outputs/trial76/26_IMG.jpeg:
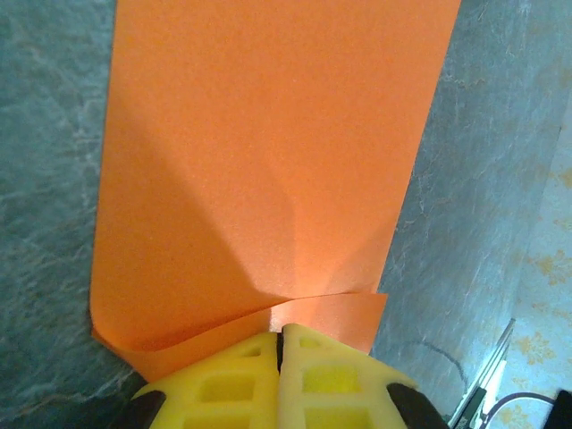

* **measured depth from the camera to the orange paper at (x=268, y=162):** 78 mm
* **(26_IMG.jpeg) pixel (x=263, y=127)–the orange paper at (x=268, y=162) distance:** 8 mm
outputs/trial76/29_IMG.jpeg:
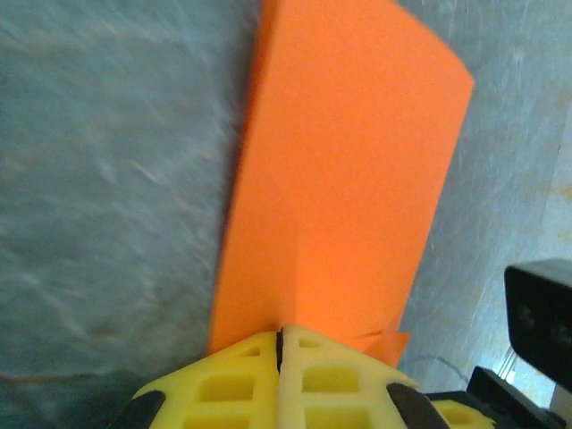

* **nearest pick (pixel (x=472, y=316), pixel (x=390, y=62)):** Pixel (x=390, y=62)
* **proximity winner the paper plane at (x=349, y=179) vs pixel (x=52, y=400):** Pixel (x=52, y=400)
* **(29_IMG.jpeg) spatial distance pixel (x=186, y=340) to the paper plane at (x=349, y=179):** 62 mm
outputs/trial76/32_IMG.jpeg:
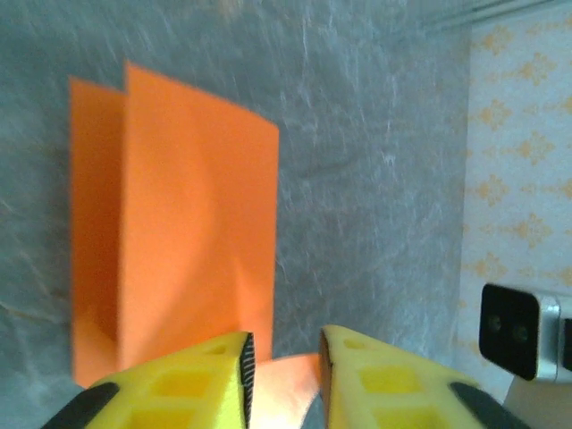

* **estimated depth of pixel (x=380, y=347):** 78 mm
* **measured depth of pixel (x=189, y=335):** 133 mm
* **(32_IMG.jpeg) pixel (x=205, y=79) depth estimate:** 149 mm
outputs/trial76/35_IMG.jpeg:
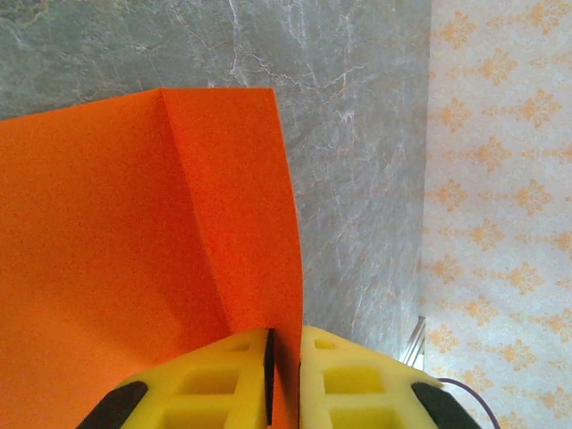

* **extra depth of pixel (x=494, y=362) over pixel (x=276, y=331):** 558 mm
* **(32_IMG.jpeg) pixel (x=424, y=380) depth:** 67 mm
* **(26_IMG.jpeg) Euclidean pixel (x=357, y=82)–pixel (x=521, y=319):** 665 mm
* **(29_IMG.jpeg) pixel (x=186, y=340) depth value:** 73 mm
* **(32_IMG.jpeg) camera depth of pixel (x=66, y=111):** 107 mm
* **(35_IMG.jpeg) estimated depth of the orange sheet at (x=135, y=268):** 121 mm
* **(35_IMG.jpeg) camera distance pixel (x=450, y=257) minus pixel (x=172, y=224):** 522 mm
